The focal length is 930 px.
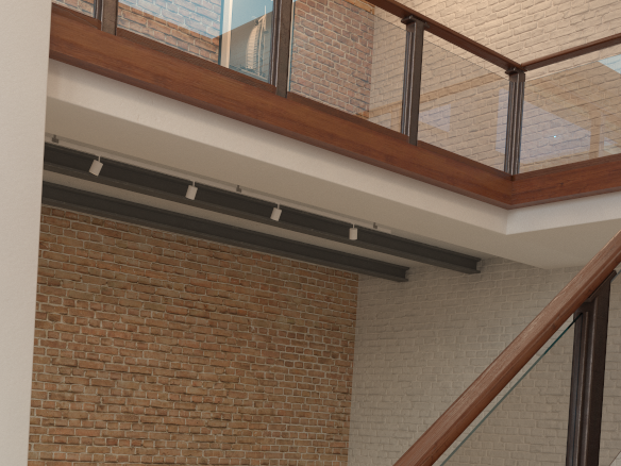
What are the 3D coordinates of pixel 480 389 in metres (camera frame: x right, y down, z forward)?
(0.54, 0.49, 2.95)

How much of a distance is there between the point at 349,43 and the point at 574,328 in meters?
3.46

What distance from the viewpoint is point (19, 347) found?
4366 mm

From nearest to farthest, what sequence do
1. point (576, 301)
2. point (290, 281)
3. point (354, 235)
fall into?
point (576, 301), point (354, 235), point (290, 281)

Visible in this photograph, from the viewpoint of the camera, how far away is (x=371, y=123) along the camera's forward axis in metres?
6.41

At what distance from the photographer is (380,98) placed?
656cm

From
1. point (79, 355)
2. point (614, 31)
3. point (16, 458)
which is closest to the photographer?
point (16, 458)

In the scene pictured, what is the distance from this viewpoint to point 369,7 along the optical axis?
11043mm

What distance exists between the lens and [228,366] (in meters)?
9.07

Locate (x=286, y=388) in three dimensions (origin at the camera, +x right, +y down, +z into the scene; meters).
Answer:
(-0.24, 1.59, 9.56)

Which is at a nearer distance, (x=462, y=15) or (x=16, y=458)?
(x=16, y=458)

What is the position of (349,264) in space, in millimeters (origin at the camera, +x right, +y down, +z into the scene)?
(384, 316, 9432)

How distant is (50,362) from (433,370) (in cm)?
388

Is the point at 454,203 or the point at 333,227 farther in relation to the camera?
the point at 333,227

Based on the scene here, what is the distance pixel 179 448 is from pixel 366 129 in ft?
12.4

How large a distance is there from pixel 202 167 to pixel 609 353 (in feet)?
10.4

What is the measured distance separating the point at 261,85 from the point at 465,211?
209cm

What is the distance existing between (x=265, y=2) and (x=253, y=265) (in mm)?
3898

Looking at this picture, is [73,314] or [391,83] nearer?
[391,83]

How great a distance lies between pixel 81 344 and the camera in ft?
26.2

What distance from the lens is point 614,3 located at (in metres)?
8.91

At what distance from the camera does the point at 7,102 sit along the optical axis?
4.52 metres

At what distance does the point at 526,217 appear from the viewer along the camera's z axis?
24.2 feet
